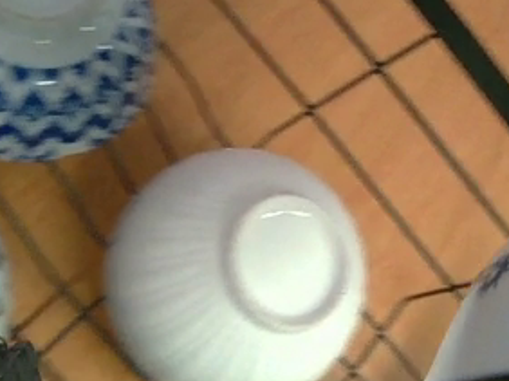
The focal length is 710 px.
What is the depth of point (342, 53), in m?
0.45
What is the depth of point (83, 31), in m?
0.27
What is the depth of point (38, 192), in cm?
32.7
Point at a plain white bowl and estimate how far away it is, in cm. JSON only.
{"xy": [235, 262], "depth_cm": 26.9}
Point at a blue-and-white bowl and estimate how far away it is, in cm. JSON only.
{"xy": [18, 22], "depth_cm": 25.9}
